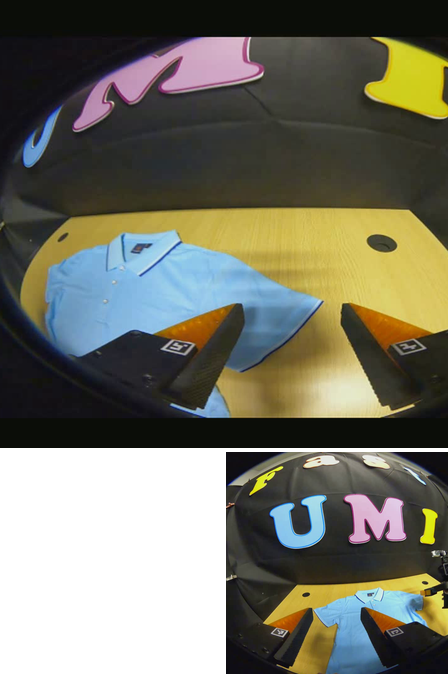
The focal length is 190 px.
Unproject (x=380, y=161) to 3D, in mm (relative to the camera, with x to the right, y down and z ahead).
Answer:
(274, -146, 241)

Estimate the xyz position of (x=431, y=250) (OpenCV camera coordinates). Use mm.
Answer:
(361, 46, 174)

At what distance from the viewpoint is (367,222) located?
0.288 meters

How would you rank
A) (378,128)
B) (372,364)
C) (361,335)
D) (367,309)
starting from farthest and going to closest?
1. (378,128)
2. (367,309)
3. (361,335)
4. (372,364)

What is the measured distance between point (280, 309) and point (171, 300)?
15.0cm

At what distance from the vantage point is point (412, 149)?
18.1cm

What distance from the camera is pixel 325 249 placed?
0.849 ft

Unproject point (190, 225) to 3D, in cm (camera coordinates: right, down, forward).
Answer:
(-7.3, 0.3, 39.8)

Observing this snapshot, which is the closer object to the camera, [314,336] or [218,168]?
[314,336]

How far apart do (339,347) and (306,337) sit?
0.040 metres

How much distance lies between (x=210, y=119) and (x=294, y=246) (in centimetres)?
28.2

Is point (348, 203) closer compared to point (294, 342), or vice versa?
point (294, 342)

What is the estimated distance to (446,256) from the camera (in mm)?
142

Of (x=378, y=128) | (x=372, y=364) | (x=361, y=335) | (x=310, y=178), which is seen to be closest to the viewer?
(x=372, y=364)

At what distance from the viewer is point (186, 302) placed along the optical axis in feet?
0.744

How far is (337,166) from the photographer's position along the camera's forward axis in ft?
0.940

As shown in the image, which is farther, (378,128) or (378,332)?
(378,128)

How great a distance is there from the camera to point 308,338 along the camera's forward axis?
0.149 metres

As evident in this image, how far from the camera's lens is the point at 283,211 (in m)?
0.375

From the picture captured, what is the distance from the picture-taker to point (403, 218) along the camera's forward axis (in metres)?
0.271

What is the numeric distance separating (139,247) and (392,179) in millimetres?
549

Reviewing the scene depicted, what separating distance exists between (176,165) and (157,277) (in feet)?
0.785

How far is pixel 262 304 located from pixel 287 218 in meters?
0.211
